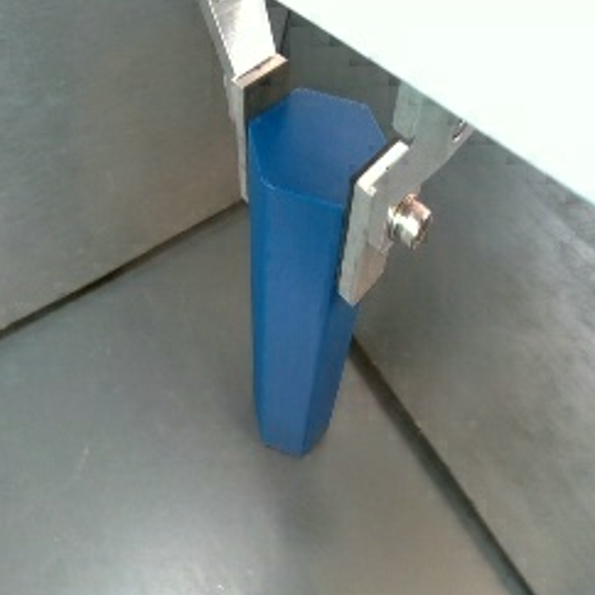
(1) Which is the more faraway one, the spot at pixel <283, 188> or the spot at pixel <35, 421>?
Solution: the spot at pixel <35, 421>
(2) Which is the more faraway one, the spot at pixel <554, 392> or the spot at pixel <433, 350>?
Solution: the spot at pixel <433, 350>
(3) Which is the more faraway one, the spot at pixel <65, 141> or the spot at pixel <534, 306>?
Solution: the spot at pixel <65, 141>
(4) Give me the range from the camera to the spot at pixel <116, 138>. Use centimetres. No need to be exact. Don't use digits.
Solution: twenty-seven centimetres
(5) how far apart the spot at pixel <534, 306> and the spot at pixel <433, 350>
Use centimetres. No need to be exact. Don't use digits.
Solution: six centimetres
